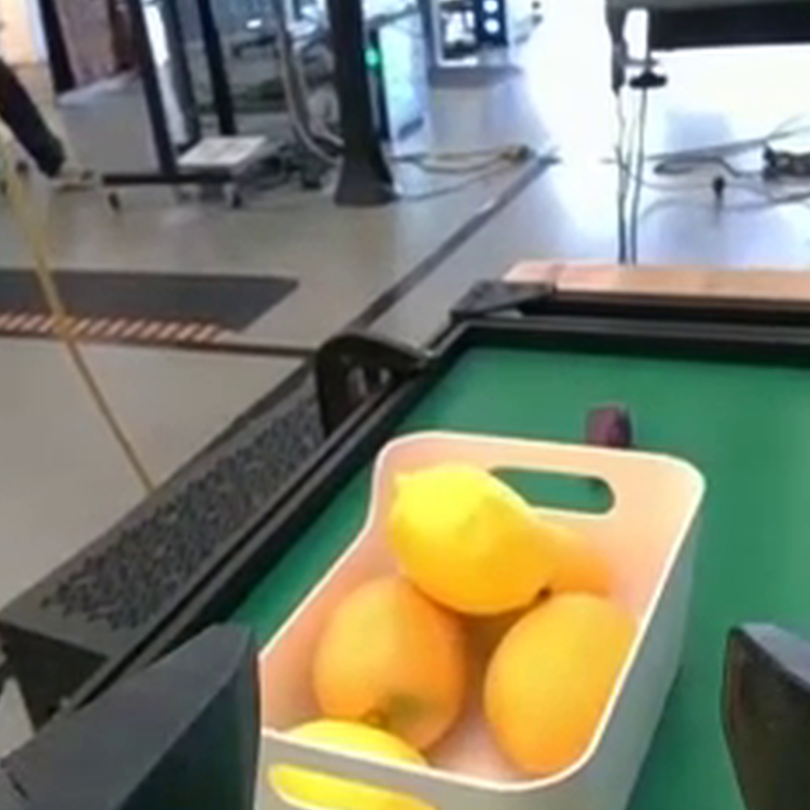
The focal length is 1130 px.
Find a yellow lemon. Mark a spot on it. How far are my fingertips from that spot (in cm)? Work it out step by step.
Where the fingertips would meet: at (499, 693), depth ~ 11.0 cm
Yellow lemon: at (474, 551), depth ~ 40.7 cm
Forward = object depth - fingertip depth = 40.7 - 11.0 = 29.7 cm
Right of the fingertips ~ 1.9 cm
Down from the fingertips ~ 0.0 cm
Total distance = sqrt(forward**2 + right**2 + down**2) = sqrt(29.7**2 + 1.9**2 + 0.0**2) = 29.8 cm
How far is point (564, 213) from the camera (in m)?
3.557
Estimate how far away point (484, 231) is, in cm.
352.2
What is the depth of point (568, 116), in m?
4.380
